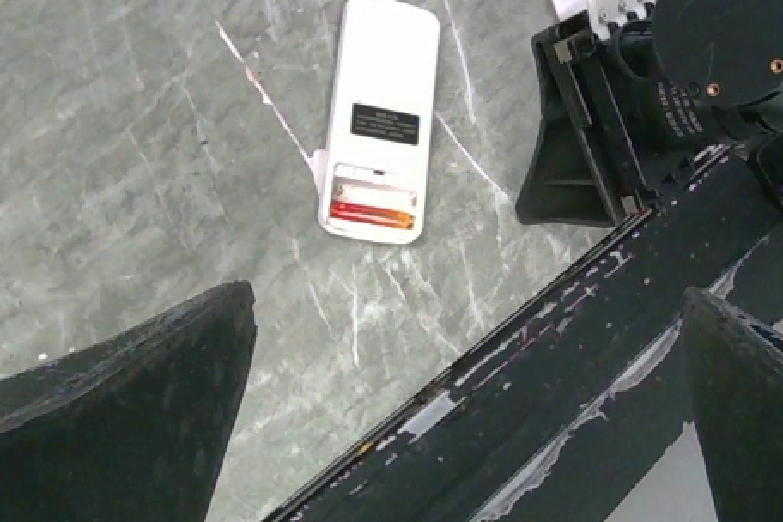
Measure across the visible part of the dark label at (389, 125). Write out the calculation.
Real size ≈ 3.4 cm
Edges: (353, 118), (417, 131)
Apparent size = √((417 - 353)² + (131 - 118)²) = 65 px
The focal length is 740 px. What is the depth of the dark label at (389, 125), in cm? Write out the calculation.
Depth = focal length · real size / apparent size = 740 · 3.4 / 65 = 38.7 cm
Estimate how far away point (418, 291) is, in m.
0.400
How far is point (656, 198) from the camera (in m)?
0.350
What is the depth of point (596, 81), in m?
0.333
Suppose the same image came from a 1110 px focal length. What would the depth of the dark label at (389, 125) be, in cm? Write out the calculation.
Depth = focal length · real size / apparent size = 1110 · 3.4 / 65 = 58.1 cm
